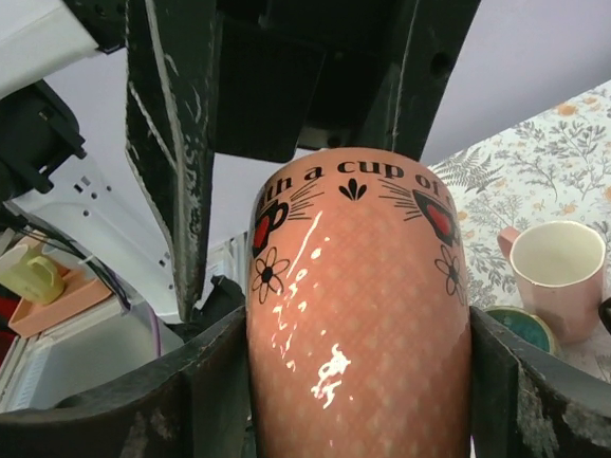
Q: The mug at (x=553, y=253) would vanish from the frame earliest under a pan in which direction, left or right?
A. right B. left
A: B.
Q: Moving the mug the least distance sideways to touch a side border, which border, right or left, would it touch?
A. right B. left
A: A.
